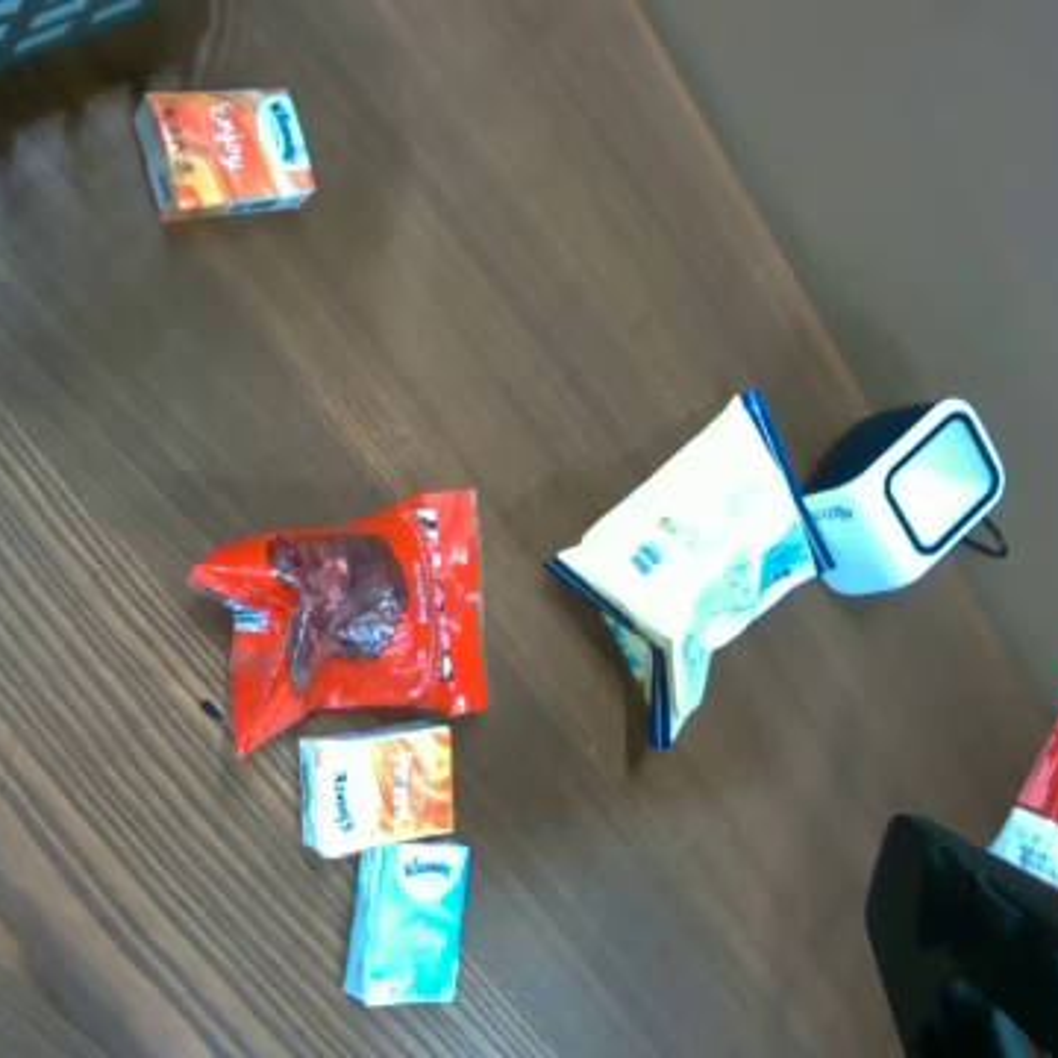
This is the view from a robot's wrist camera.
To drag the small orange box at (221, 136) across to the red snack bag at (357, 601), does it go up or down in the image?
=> down
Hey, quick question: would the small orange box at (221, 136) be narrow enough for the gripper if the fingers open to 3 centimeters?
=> no
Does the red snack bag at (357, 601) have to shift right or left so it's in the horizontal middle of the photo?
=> right
